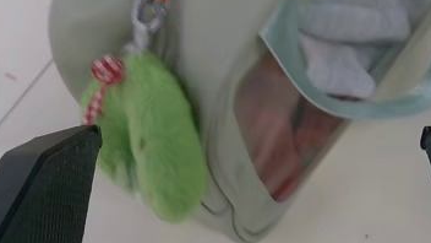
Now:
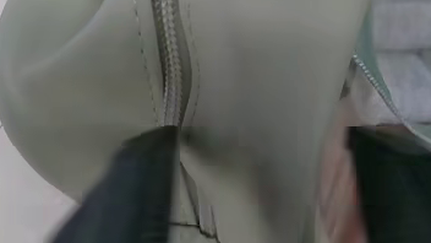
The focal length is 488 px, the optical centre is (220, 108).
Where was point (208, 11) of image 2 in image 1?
[193, 15]
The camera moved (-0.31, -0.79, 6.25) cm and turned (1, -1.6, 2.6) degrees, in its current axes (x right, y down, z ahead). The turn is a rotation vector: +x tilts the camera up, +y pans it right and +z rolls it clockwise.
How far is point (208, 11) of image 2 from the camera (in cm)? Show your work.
Same point in image 1: (193, 15)
Lens distortion: small
Corrected for the turn = (193, 15) rotated by (-1, 1.6, -2.6) degrees = (203, 25)
Parallax in y = 25 - 11 = 14 px
Pixels from centre = 25 - 108 = -83 px
Depth = (focal length * move down - pixels from centre * move ahead) / parallax = (488 * (-0.79) - (-83) * 6.25) / 14 = (-385.52 - (-518.75)) / 14 = 133.23 / 14 = 9.5 cm
